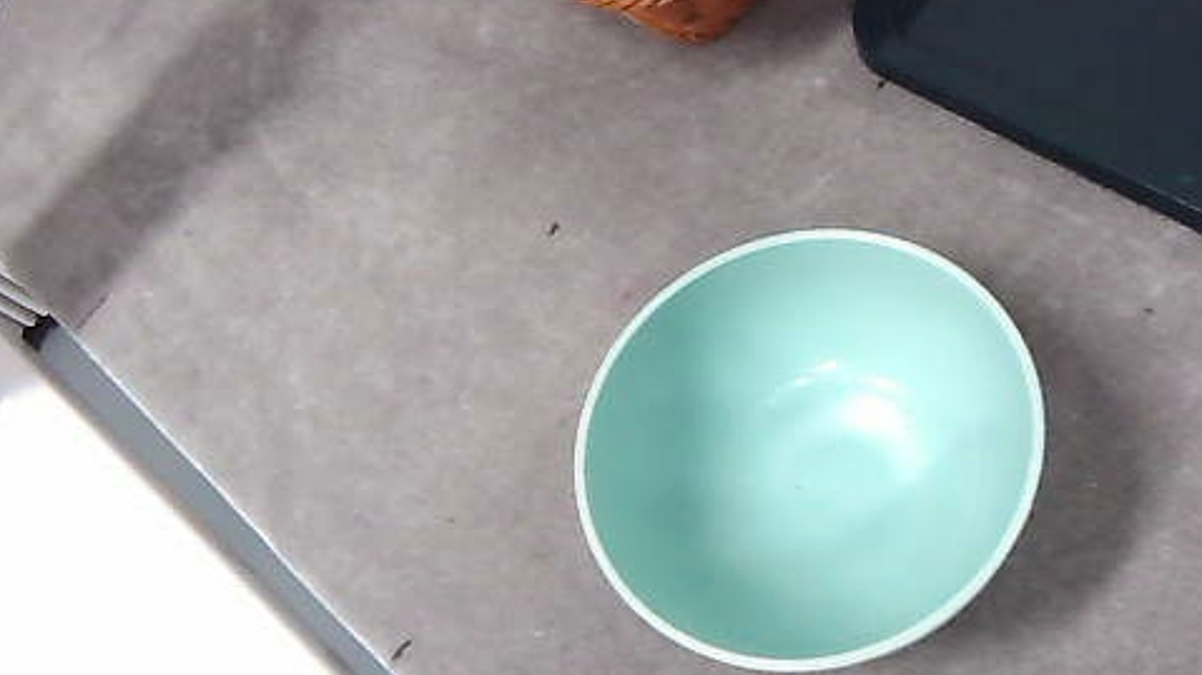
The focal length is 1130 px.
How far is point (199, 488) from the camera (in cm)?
42.9
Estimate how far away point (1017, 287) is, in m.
0.340
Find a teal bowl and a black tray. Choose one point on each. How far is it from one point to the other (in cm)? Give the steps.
Teal bowl: at (814, 425), depth ≈ 34.3 cm
Black tray: at (1178, 31), depth ≈ 34.5 cm
Gap across the image ≈ 16.3 cm
Depth gap = 34.5 − 34.3 = 0.2 cm
Total distance = √(gap across the image² + depth gap²) = √(16.3² + 0.2²) = 16.3 cm
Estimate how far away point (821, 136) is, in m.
0.381
